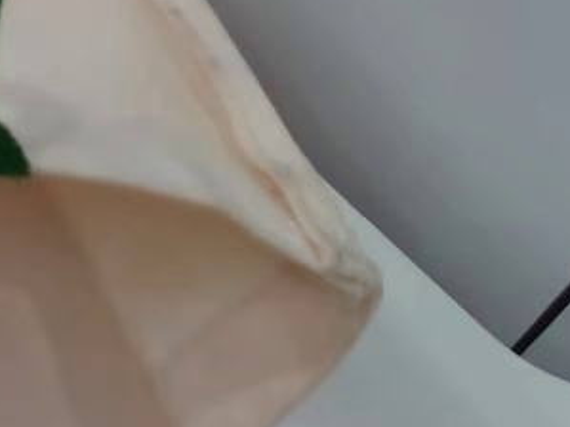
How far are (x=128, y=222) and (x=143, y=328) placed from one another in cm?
3.1

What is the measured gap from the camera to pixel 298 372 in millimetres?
323

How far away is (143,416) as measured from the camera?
30.2cm

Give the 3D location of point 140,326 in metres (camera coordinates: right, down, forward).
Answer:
(-0.040, 0.031, 0.317)

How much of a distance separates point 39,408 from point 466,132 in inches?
6.39

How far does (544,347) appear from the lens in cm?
38.7

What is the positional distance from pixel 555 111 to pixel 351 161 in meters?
0.092

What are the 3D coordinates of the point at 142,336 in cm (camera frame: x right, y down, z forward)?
(-3.9, 3.4, 31.6)

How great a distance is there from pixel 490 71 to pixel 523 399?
99mm

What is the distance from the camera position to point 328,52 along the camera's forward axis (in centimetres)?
40.0

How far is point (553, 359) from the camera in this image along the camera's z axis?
38.6 cm

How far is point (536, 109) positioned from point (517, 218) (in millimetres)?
41

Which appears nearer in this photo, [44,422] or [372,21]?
[44,422]

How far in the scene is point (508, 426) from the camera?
339mm

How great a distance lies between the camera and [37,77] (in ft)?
1.168

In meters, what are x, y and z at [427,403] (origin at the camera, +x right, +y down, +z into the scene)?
(0.041, 0.055, 0.335)

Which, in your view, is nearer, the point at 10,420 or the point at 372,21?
the point at 10,420

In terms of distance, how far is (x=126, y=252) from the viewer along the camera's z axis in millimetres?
326

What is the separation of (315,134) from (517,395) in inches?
4.96

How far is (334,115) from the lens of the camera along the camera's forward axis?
0.411 meters
